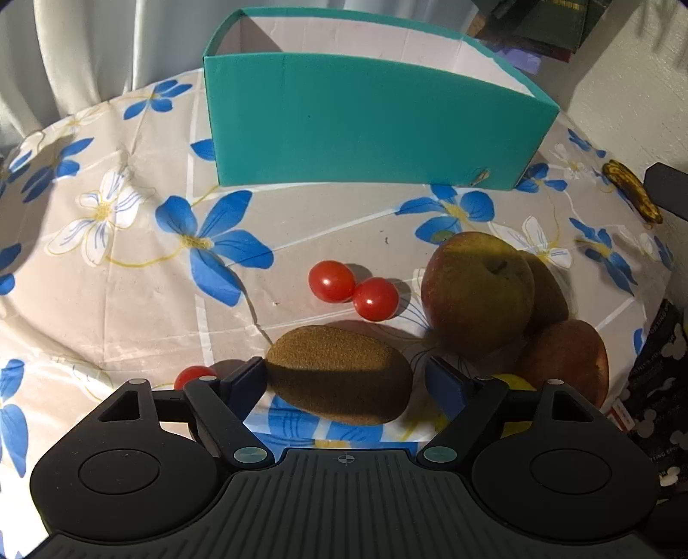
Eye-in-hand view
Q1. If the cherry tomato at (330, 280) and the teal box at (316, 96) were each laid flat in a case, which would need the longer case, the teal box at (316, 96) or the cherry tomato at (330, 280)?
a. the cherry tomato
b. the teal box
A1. b

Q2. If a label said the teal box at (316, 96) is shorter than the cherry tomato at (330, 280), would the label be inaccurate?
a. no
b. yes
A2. b

